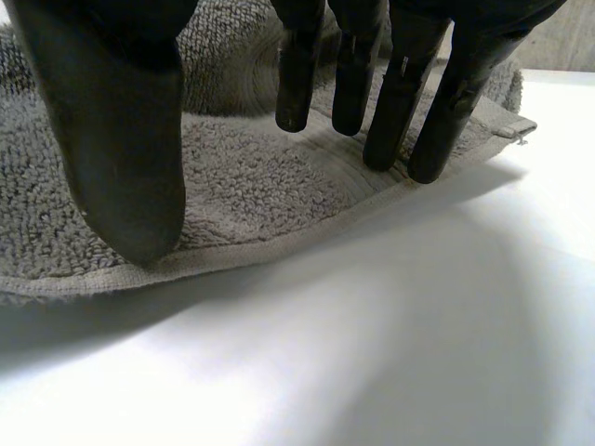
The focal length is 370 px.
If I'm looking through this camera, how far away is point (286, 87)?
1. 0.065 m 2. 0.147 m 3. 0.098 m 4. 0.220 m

2.

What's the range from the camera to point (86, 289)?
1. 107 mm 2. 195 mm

1.

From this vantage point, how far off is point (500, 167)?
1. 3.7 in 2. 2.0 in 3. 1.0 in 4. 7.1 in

4.

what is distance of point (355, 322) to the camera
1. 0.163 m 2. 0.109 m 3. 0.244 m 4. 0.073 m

2.

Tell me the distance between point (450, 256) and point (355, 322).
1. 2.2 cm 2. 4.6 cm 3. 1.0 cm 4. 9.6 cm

2.

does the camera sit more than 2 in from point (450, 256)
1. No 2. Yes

2.

